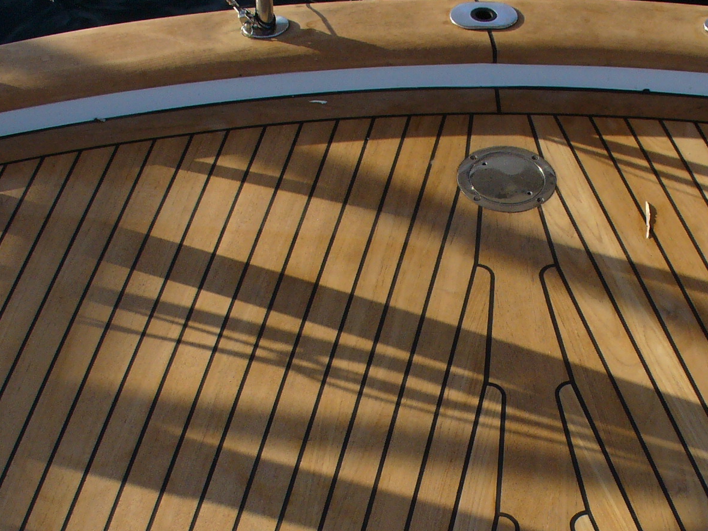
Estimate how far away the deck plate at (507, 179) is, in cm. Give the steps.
Opposite edges: (456, 179), (557, 179)
Real size ≈ 14.4 cm
Size in pixels = 557 - 456 = 101 px
Focal length ≈ 1640 px
Distance = focal length * real size / size in pixels = 1640 * 14.4 / 101 = 233.8 cm
